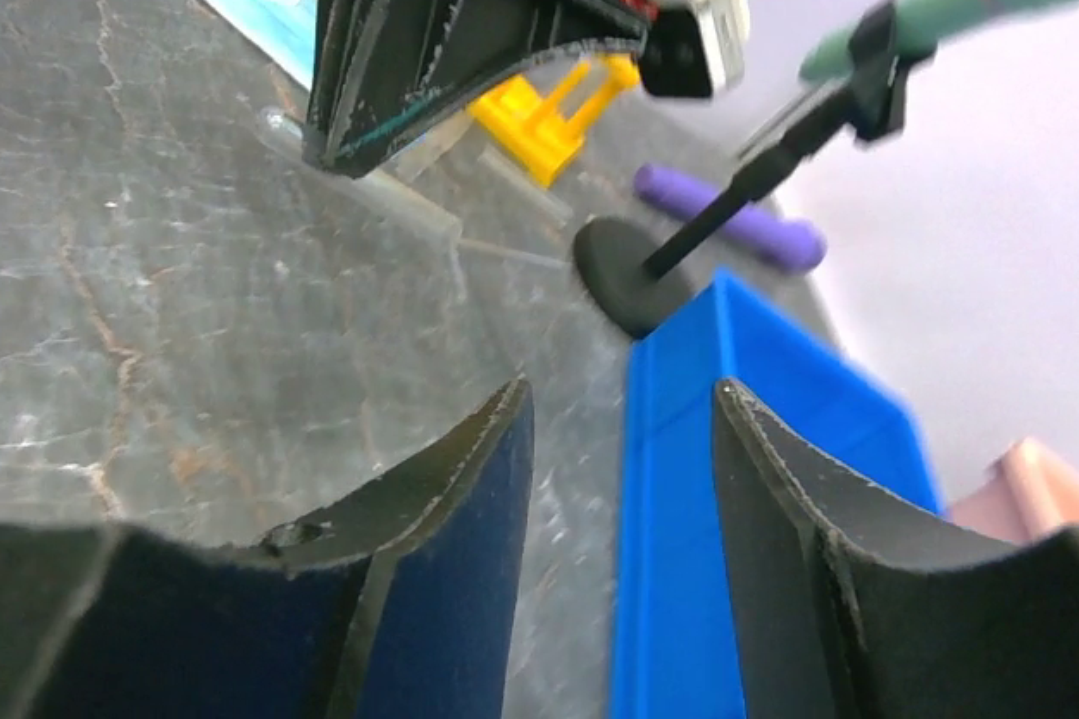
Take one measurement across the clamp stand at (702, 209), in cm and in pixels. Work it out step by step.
Real size ≈ 23.4 cm
Edge pixels: (593, 298), (900, 50)
Apparent size = sqrt((900 - 593)^2 + (298 - 50)^2) = 395 px
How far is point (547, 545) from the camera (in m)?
0.35
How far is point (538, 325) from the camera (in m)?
0.44
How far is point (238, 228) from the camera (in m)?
0.33
